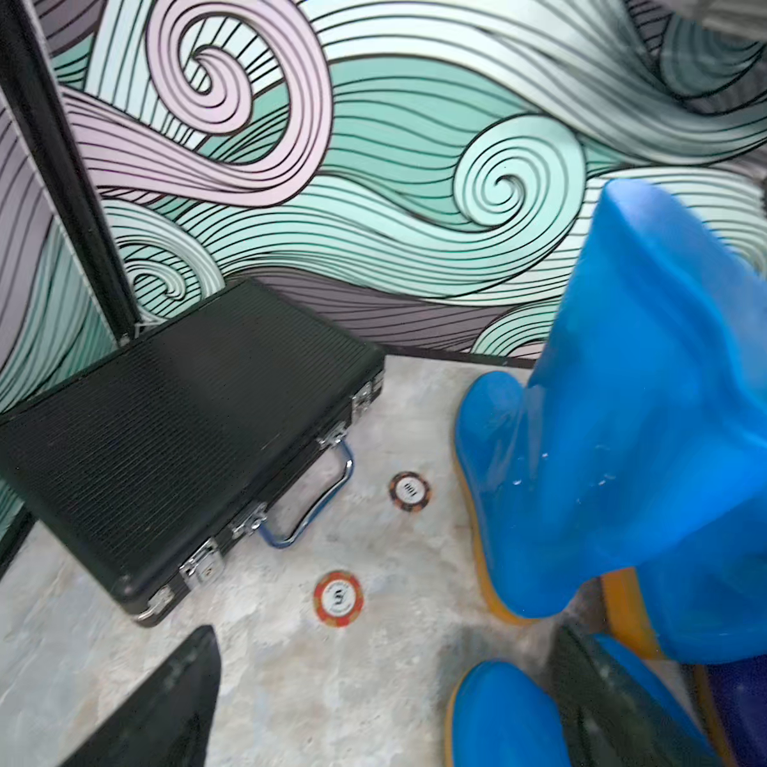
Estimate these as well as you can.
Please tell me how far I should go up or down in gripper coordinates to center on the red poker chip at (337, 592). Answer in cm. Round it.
Down 20 cm
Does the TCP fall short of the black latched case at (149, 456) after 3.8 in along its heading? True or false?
True
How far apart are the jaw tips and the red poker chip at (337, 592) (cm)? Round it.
~27 cm
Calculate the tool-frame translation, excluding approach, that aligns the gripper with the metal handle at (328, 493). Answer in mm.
Left 53 mm; down 168 mm
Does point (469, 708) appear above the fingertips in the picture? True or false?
False
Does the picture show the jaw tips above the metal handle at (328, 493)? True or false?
False
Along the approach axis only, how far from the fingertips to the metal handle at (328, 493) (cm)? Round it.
~25 cm
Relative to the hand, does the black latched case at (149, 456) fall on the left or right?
Left
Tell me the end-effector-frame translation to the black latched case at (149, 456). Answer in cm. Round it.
Left 19 cm; down 11 cm; forward 22 cm
